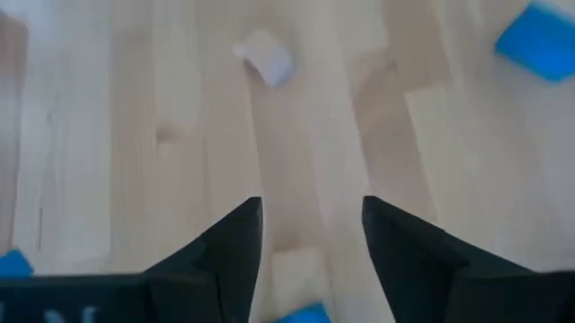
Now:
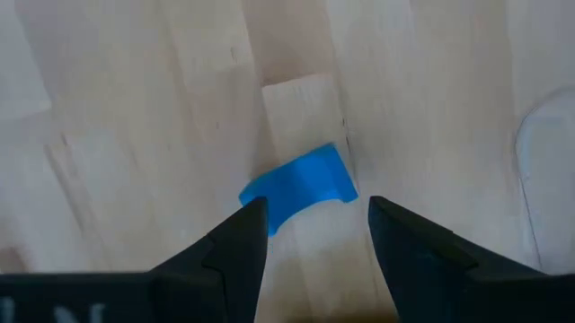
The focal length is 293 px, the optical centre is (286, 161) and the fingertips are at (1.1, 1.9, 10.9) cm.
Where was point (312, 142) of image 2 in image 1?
[306, 299]
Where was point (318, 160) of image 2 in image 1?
[310, 315]
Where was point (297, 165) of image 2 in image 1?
[293, 318]
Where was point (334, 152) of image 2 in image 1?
[322, 311]
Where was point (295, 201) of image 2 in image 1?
out of view
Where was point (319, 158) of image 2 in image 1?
[310, 314]
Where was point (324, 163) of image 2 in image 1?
[315, 319]
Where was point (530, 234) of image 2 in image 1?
out of view
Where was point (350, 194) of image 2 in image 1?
out of view
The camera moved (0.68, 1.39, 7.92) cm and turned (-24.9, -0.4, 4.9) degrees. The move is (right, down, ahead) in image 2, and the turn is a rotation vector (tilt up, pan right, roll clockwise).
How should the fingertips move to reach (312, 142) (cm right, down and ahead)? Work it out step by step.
Same point in image 1: (306, 299)
Lens distortion: small, but the shift is too small to rely on once the turn is undone
Depth: about 18.9 cm
Right of the camera = (x - centre x) * depth / focal length = (312 - 286) * 18.9 / 293 = 1.7 cm
Down from the camera = (y - centre y) * depth / focal length = (142 - 161) * 18.9 / 293 = -1.2 cm
Offset = (right, down, depth) - fingertips = (1.7, -1.2, 18.9) - (1.1, 1.9, 10.9) = (0.6, -3.1, 8.0) cm
Between the fingers? no
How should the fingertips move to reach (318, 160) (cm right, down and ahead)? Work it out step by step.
Same point in image 1: (310, 315)
Lens distortion: small, but the shift is too small to rely on once the turn is undone
Depth: about 18.0 cm
Right of the camera = (x - centre x) * depth / focal length = (318 - 286) * 18.0 / 293 = 2.0 cm
Down from the camera = (y - centre y) * depth / focal length = (160 - 161) * 18.0 / 293 = -0.1 cm
Offset = (right, down, depth) - fingertips = (2.0, -0.1, 18.0) - (1.1, 1.9, 10.9) = (0.9, -2.0, 7.1) cm
Between the fingers? no
